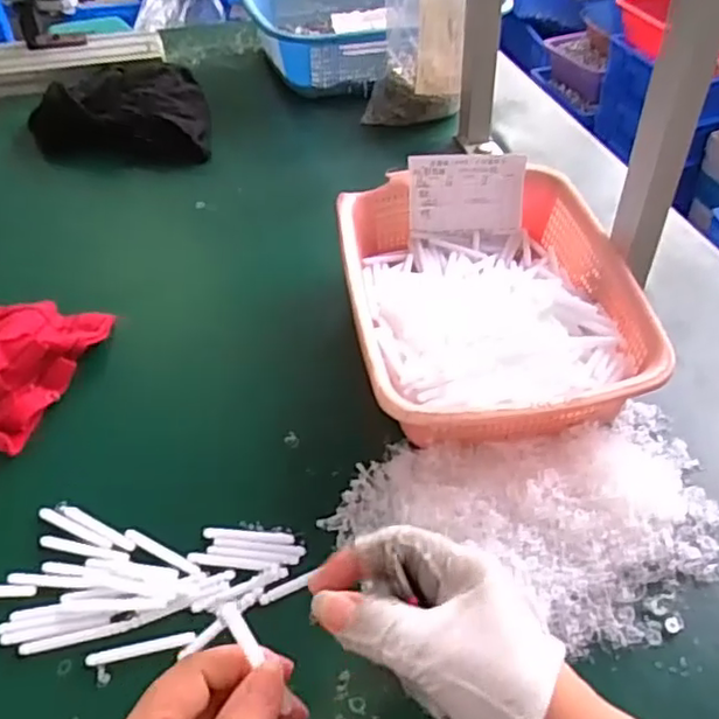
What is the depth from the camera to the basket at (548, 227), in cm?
58.0
